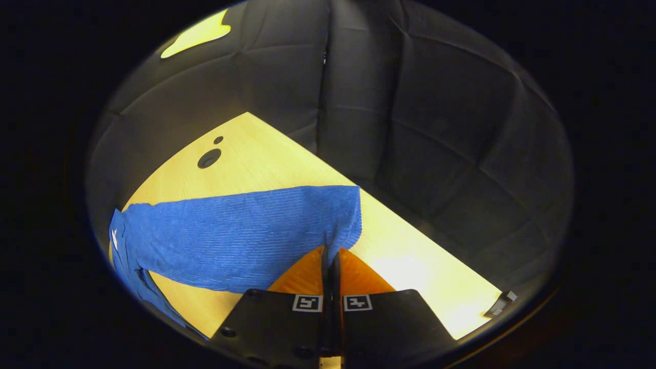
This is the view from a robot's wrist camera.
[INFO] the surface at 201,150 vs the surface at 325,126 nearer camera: the surface at 201,150
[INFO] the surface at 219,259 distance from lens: 12.9 centimetres
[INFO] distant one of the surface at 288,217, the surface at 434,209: the surface at 434,209
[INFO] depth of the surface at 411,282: 11.0 centimetres
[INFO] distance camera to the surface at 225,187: 19.6 centimetres
